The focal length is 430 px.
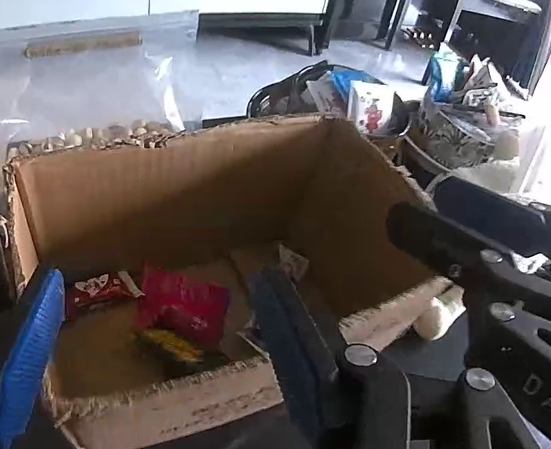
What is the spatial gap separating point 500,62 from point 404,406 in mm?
2446

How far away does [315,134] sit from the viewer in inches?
12.34

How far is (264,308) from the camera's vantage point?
110 mm

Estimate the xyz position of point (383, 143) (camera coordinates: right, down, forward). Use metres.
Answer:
(0.120, -0.083, 0.450)

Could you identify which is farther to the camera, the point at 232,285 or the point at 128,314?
the point at 232,285

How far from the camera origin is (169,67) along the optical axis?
35.4 centimetres

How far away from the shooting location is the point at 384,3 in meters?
1.892

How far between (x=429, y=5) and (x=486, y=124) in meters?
1.411

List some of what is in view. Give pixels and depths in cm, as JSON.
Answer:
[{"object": "red-and-white packet", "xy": [99, 291], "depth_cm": 30.4}, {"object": "red snack packet", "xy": [185, 305], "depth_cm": 32.4}, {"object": "yellow-dark packet", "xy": [171, 347], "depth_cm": 30.8}, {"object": "open cardboard box", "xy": [199, 172], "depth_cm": 28.6}]

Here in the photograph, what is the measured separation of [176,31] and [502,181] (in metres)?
0.362

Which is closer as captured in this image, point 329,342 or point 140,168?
point 329,342

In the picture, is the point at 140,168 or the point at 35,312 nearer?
the point at 35,312

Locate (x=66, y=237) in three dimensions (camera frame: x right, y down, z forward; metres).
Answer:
(-0.142, 0.012, 0.269)

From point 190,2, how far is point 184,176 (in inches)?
44.44

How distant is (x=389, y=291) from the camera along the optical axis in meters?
0.305

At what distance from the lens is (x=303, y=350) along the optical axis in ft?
0.287

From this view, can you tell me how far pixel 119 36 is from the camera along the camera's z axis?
11.96 inches

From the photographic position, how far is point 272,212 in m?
0.364
